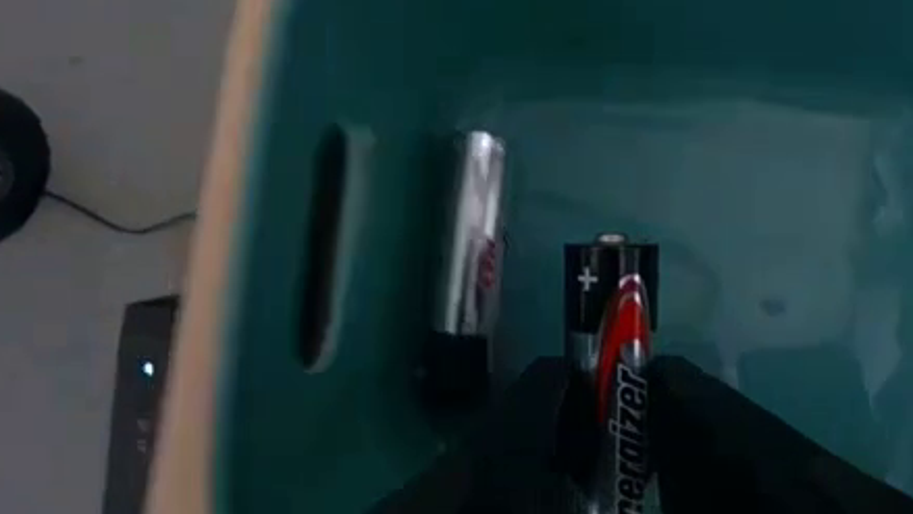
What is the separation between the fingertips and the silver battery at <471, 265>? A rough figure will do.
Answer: About 3 cm from the silver battery at <471, 265>.
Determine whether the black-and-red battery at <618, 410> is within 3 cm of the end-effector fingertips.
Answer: Yep.
